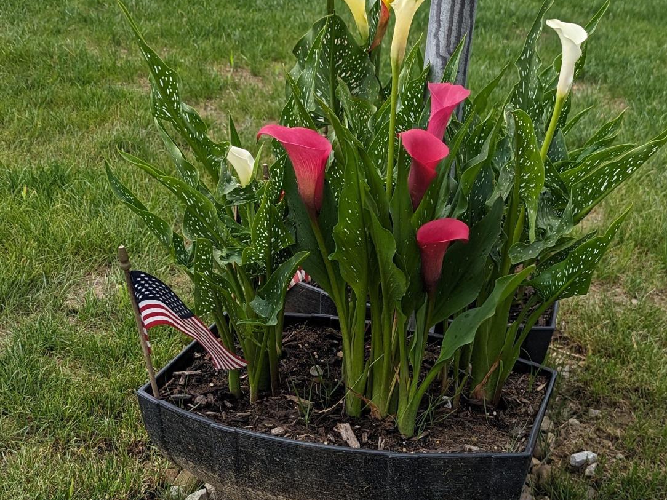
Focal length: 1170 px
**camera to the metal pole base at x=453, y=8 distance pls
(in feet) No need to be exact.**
It's about 6 ft away.

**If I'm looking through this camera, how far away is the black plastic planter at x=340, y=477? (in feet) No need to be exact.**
It's roughly 5 ft from the lens.

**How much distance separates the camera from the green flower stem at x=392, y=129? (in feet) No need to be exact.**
That's 5 ft.

